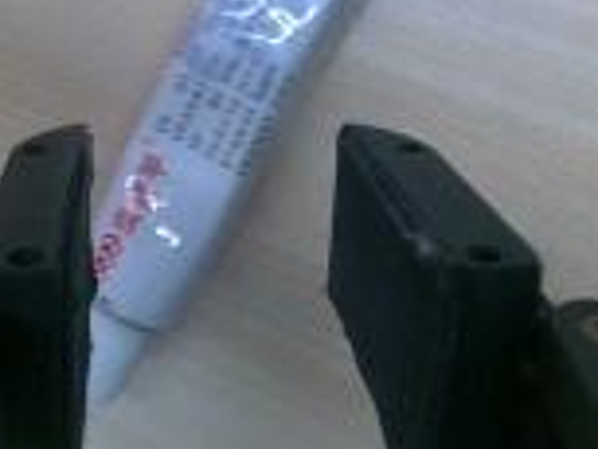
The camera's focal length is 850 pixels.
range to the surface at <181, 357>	159 millimeters
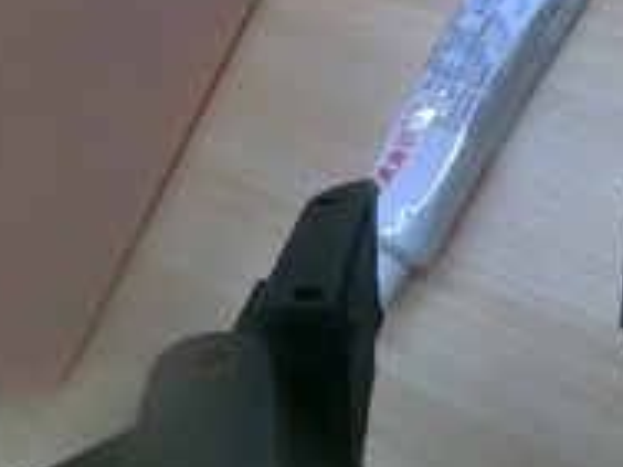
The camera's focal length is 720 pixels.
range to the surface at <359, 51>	191 millimeters
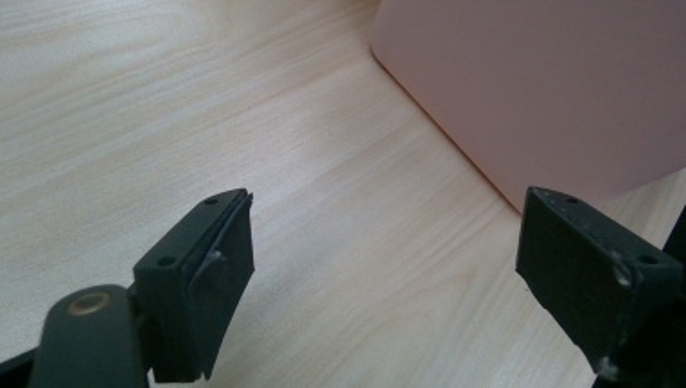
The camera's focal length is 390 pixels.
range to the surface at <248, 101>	188 millimeters
